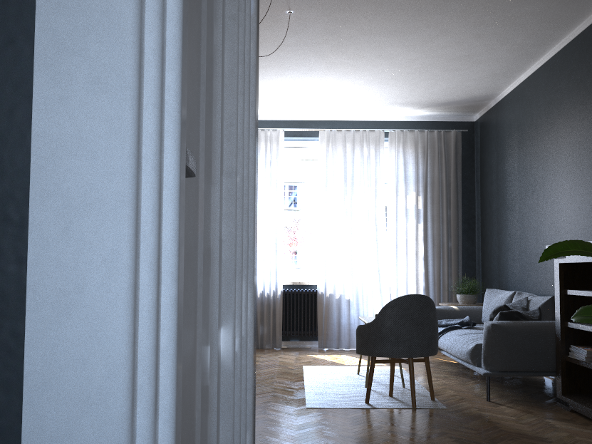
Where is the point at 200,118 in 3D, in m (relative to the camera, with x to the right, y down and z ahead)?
(-0.19, -0.20, 1.26)

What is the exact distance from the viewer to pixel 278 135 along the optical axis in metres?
8.05

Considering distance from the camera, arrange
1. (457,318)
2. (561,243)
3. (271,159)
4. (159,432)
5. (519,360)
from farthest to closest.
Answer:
(271,159), (457,318), (519,360), (561,243), (159,432)

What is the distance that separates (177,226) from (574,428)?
406 centimetres

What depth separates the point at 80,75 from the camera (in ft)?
1.56

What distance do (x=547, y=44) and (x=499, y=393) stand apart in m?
3.08

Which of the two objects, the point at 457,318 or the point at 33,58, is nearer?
the point at 33,58

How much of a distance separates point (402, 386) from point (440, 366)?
1348mm

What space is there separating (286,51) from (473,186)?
11.6ft

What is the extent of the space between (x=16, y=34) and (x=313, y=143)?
8.02 m

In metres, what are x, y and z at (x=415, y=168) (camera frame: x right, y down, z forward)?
(1.53, -0.68, 8.07)

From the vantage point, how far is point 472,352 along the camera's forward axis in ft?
16.4

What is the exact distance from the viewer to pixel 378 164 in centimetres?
803

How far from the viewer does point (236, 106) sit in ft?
4.70

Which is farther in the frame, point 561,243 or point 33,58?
point 561,243

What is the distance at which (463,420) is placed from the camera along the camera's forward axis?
411 cm

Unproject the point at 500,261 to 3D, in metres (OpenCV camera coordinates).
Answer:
(2.34, 0.45, 7.21)

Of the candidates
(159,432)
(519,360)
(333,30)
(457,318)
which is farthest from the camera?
(457,318)

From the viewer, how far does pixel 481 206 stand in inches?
314

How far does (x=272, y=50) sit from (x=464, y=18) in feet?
5.75

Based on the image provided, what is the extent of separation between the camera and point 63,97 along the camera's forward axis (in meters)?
0.47

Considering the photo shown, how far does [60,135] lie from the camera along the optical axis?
473mm

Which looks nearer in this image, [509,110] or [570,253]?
[570,253]
